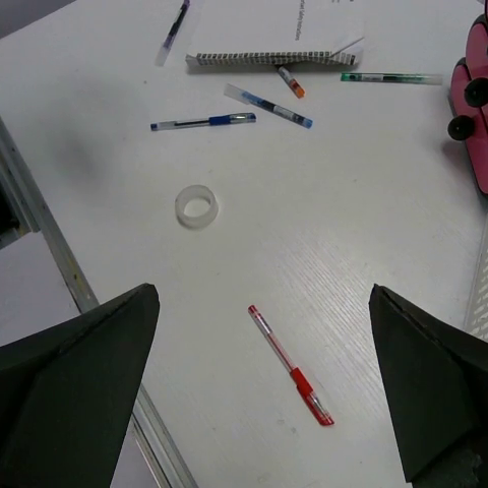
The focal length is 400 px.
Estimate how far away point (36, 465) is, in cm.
7.7
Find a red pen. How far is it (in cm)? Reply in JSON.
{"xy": [306, 391], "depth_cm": 41.0}
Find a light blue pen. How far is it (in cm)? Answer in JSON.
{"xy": [234, 92], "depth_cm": 57.6}
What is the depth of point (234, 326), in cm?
44.6
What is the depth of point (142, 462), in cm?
39.7
